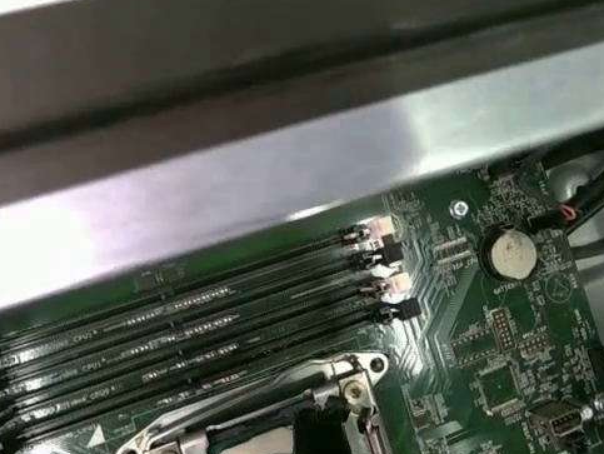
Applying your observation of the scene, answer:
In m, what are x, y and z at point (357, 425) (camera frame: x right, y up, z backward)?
(0.020, -0.073, -0.180)

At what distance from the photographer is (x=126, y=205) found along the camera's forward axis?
33mm

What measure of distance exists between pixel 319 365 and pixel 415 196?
0.251 ft

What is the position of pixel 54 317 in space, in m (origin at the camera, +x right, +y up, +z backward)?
(-0.086, -0.031, -0.168)

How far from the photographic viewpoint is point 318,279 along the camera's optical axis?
186mm

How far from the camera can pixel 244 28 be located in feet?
0.114

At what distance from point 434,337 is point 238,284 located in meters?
0.080

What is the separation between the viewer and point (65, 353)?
0.168 metres

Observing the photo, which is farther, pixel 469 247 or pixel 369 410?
pixel 469 247

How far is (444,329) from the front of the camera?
19.7cm

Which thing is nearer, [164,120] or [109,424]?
[164,120]

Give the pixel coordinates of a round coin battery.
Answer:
(503, 252)

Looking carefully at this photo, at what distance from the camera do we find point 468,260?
7.95 inches

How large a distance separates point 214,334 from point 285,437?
0.044 meters

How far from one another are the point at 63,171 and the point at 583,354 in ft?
0.750

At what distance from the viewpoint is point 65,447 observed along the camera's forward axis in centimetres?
16.6

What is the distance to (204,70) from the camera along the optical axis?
0.111ft

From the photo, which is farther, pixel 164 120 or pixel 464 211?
pixel 464 211
